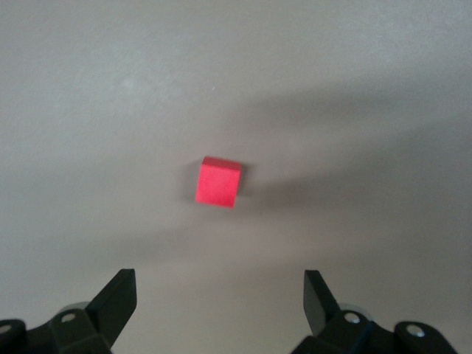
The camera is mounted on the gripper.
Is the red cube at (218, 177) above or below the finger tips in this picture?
Above.
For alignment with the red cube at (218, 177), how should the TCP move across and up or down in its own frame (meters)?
Left by 0.008 m; up by 0.056 m.
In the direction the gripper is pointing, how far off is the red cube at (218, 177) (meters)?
About 0.102 m.
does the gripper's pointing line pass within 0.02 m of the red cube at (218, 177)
no
